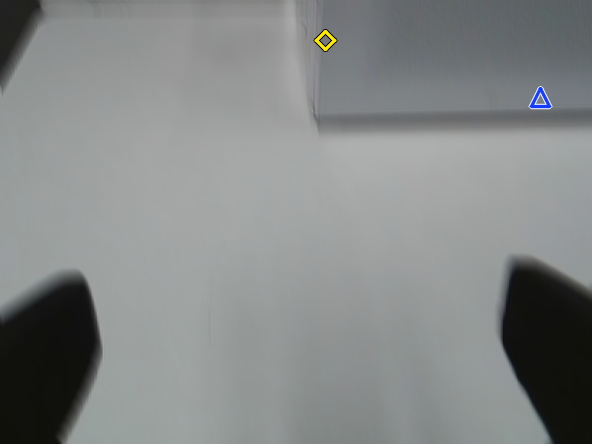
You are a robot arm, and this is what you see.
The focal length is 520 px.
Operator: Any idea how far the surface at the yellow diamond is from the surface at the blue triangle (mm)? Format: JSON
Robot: {"value_mm": 230}
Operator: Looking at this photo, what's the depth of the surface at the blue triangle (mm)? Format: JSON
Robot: {"value_mm": 514}
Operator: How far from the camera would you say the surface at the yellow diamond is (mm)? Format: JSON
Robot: {"value_mm": 451}
